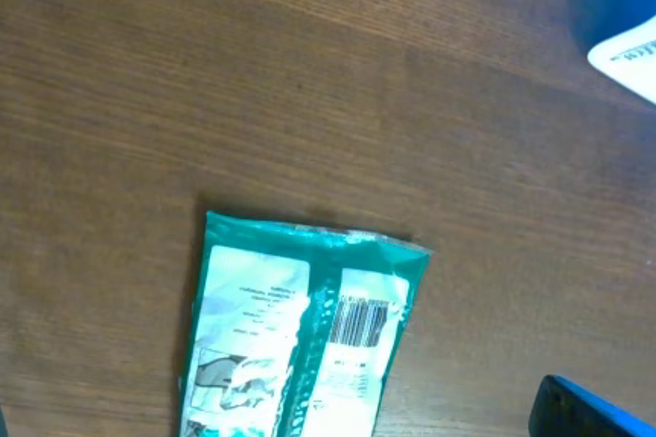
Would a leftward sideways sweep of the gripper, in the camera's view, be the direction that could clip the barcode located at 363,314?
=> No.
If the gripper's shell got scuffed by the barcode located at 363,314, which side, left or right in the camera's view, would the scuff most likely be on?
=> Right.
